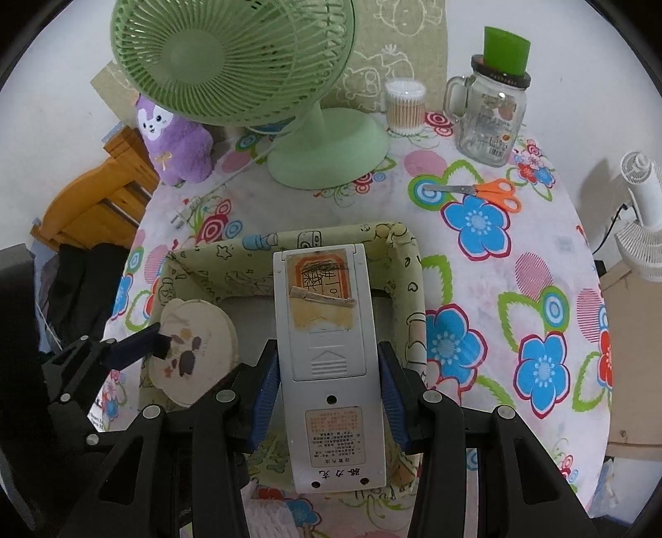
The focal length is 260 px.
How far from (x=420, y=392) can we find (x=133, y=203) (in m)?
0.721

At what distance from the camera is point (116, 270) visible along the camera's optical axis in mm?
630

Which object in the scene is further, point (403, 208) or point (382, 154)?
point (382, 154)

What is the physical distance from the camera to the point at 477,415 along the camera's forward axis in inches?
2.71

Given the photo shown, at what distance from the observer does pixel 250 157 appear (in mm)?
355

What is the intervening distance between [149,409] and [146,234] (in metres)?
0.406

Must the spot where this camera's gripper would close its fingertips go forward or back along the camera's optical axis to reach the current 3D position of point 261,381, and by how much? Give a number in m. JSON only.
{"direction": "back", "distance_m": 0.043}

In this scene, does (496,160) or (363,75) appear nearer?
(496,160)

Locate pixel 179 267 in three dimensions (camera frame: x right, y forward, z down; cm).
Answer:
(-12.6, 18.8, -1.4)

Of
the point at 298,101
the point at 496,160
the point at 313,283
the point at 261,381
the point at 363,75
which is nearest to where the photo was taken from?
the point at 261,381

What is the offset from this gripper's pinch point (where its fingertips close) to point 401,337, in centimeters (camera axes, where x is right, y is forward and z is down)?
(4.0, 0.8, -0.6)

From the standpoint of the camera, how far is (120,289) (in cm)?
32.2

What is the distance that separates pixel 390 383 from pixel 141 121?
1.559ft

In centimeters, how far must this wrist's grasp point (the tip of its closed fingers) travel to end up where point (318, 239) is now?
6.9

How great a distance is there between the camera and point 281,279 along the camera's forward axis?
4.48 inches

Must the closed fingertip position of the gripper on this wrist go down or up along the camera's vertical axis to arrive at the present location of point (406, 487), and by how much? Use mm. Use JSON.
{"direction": "down", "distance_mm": 64}

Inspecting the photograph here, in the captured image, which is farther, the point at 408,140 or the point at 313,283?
the point at 408,140

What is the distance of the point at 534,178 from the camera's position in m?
0.241

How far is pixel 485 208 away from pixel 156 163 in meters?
0.487

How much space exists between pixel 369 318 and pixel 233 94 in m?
0.190

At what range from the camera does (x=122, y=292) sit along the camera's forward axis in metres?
0.317

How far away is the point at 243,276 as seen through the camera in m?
0.196

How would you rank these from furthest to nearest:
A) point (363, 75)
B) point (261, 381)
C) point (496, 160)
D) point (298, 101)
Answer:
point (363, 75), point (496, 160), point (298, 101), point (261, 381)

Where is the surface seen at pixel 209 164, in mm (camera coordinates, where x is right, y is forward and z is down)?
(-197, 353, -196)

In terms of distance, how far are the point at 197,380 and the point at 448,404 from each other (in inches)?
5.47

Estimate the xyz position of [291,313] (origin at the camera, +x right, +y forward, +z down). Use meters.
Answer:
(-0.017, 0.110, 0.013)

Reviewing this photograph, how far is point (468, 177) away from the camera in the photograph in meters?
0.262
